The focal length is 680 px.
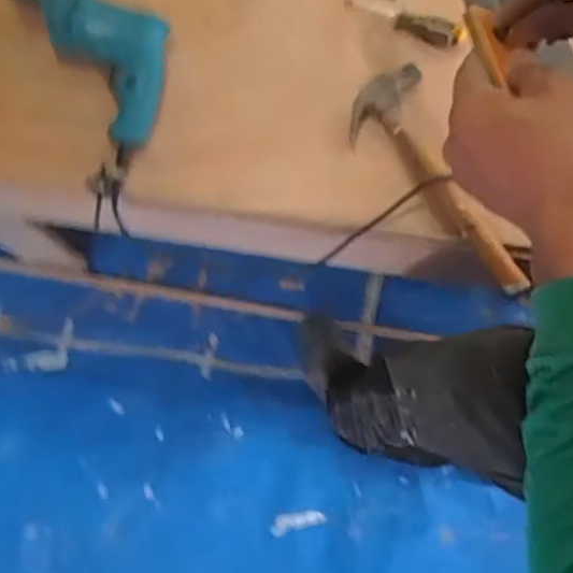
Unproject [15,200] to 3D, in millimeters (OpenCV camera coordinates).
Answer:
(-378, -120, 955)

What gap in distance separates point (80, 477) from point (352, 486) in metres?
0.55

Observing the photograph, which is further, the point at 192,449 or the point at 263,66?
the point at 192,449

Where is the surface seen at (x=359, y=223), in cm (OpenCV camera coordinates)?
(9.3, -8.1, 86.6)

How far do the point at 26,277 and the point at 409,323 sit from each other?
821 millimetres

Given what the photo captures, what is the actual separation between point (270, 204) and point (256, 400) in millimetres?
621

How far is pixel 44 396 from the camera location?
146.2 centimetres

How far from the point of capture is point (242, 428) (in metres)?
1.38

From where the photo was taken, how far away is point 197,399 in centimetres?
142.2

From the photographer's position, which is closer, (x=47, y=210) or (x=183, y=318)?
(x=47, y=210)

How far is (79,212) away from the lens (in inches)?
39.04

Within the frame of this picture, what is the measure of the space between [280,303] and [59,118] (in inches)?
29.26

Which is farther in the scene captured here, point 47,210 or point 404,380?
point 47,210

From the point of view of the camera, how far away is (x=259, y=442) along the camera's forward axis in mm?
1364

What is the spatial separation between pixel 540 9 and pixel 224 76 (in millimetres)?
538

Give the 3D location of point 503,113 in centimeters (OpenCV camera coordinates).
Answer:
(11.9, -9.5, 36.8)

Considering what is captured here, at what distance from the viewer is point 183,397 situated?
4.687ft

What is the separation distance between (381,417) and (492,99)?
24.95 inches

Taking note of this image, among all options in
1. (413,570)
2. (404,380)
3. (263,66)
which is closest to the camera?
(404,380)

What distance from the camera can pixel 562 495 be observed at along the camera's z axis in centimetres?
32.6

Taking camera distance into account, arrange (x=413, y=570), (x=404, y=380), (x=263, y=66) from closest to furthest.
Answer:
1. (x=404, y=380)
2. (x=263, y=66)
3. (x=413, y=570)

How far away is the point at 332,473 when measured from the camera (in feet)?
4.48

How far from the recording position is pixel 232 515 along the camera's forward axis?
1.35 meters
